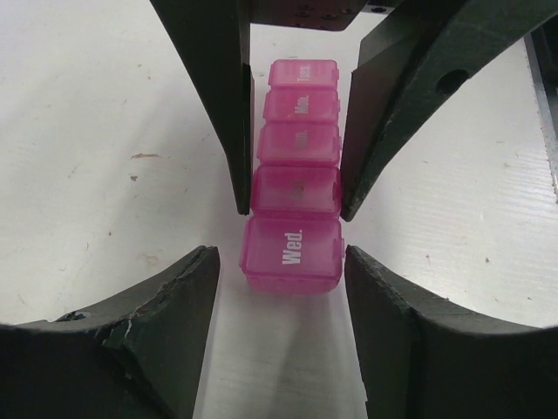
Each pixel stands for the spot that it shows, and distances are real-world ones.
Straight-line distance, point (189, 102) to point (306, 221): 13 centimetres.
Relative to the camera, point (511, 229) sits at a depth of 18 centimetres.
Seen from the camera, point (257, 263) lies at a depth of 13 centimetres.
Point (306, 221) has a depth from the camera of 14 centimetres.
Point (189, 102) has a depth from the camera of 22 centimetres.
